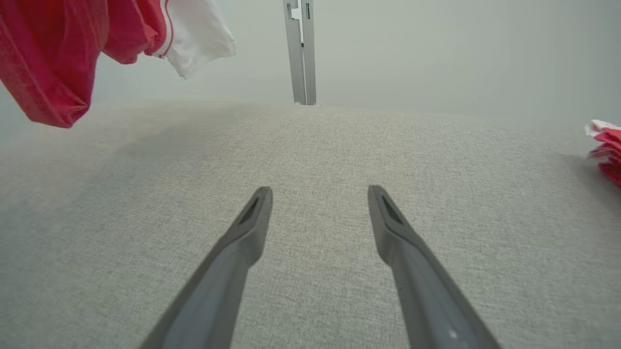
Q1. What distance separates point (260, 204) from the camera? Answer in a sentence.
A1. Its depth is about 95 mm.

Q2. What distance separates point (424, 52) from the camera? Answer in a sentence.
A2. Its depth is about 607 mm.

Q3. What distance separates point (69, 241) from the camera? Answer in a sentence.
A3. Its depth is about 206 mm.

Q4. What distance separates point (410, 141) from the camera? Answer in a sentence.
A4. Its depth is about 295 mm.

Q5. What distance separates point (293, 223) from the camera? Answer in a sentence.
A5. Its depth is about 202 mm.

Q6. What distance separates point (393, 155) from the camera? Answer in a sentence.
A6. Its depth is about 271 mm.

